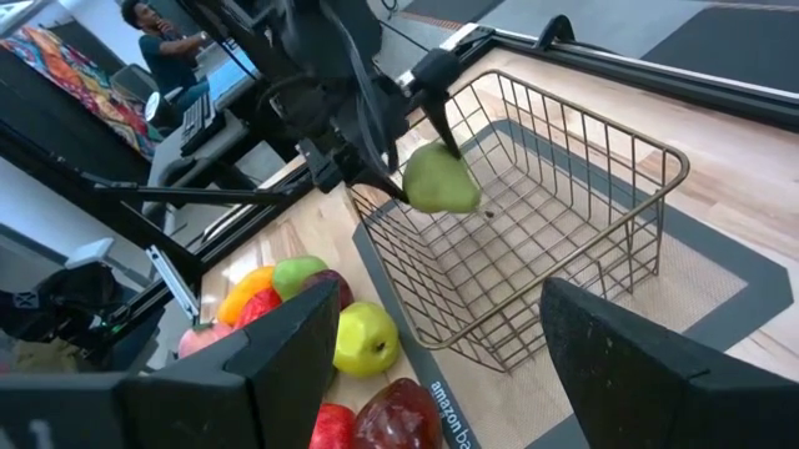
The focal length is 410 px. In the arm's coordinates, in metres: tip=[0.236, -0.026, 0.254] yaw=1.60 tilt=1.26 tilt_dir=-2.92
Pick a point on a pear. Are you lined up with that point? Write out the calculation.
Pear: pixel (440, 181)
Where the gripper would land, going straight down: below the image
Offset right in the image: about -0.062 m
Offset up in the image: about 0.285 m
Image right, in the arm's axes = (cos(yaw), sin(yaw)) = (cos(1.60), sin(1.60)) = (-0.029, 1.000)
Image up, in the arm's axes = (-sin(yaw), cos(yaw)) = (-1.000, -0.029)
Move = offset right * image right + offset up * image up = -0.062 * (-0.029, 1.000) + 0.285 * (-1.000, -0.029) = (-0.283, -0.070) m
New position = tip + move = (0.236, -0.026) + (-0.283, -0.070) = (-0.047, -0.096) m
Length of the move = sqrt((-0.283)^2 + (-0.070)^2) = 0.292 m
Lined up (within 0.02 m)? 0.292 >= 0.02, so no
